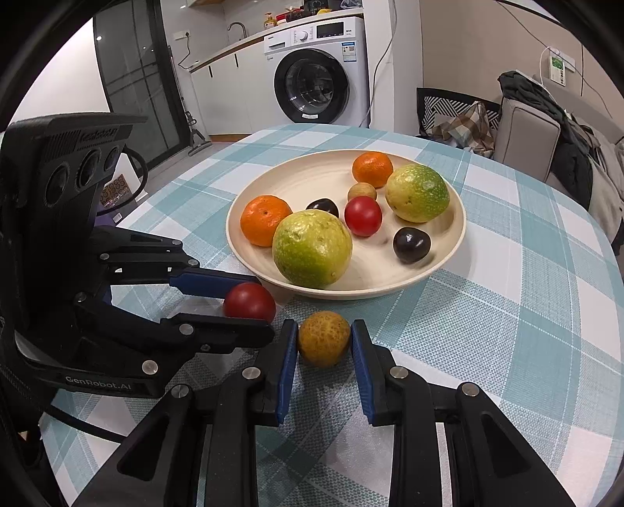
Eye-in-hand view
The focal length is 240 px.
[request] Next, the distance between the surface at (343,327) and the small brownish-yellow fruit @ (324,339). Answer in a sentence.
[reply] A straight line from the surface at (343,327) to the small brownish-yellow fruit @ (324,339) would be 1.1 centimeters long.
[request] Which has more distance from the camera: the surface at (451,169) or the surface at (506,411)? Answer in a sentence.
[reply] From the camera's viewpoint, the farther of the surface at (506,411) and the surface at (451,169) is the surface at (451,169).
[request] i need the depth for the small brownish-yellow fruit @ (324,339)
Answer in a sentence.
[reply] The small brownish-yellow fruit @ (324,339) has a depth from the camera of 10.6 centimeters.
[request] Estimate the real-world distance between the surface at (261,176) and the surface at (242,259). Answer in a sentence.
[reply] A straight line from the surface at (261,176) to the surface at (242,259) would be 11.9 centimeters long.
